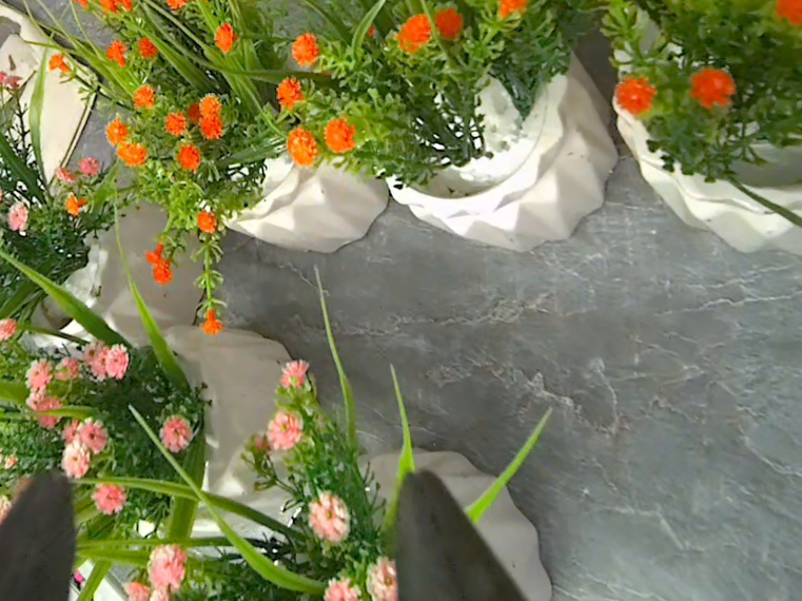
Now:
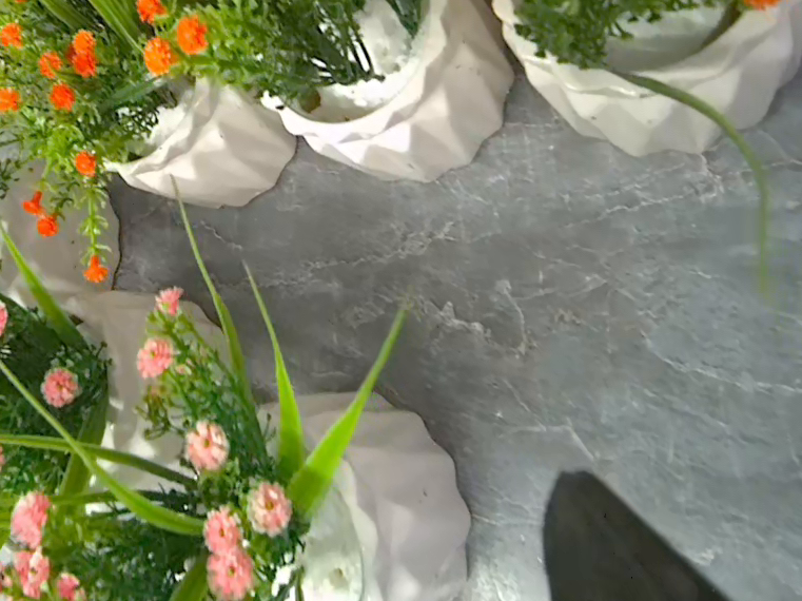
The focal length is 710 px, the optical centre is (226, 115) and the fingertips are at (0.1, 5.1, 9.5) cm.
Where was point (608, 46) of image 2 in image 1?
[738, 166]
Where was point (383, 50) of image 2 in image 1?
[493, 127]
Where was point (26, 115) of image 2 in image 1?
[149, 167]
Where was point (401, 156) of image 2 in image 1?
[504, 232]
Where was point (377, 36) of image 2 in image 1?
[488, 114]
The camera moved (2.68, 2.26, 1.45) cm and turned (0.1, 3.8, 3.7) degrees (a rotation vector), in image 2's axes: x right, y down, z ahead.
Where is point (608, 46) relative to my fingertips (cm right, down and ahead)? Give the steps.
In image 1: (738, 166)
Lens distortion: small, but non-square pixels can throw off triangulation
Estimated depth ≈ 21.0 cm
Right of the camera = (x - centre x) × depth / focal length = (608 - 226) × 21.0 / 710 = 11.3 cm
Down from the camera = (y - centre y) × depth / focal length = (46 - 115) × 21.0 / 710 = -2.0 cm
Offset = (right, down, depth) - fingertips = (11.3, -2.0, 21.0) - (0.1, 5.1, 9.5) = (11.2, -7.1, 11.5) cm
If I closed now, would that point be between the fingertips? no
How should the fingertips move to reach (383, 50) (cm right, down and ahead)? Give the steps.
In image 1: (493, 127)
Lens distortion: small
Corrected for the turn = (493, 127) rotated by (-0.1, -3.8, -3.7) degrees = (441, 113)
Disparity in y = 113 - 50 = 63 px
Pixels from centre = 113 - 115 = -2 px
Depth = (focal length × move down - pixels from centre × move ahead) / disparity = (710 × 2.26 - (-2) × 1.45) / 63 = (1604.6 - (-2.9)) / 63 = 1607.5 / 63 = 25.5 cm
Right of the camera = (x - centre x) × depth / focal length = (383 - 226) × 25.5 / 710 = 5.6 cm
Down from the camera = (y - centre y) × depth / focal length = (50 - 115) × 25.5 / 710 = -2.3 cm
Offset = (right, down, depth) - fingertips = (5.6, -2.3, 25.5) - (0.1, 5.1, 9.5) = (5.5, -7.4, 16.0) cm
If I closed now, would that point be between the fingertips? no
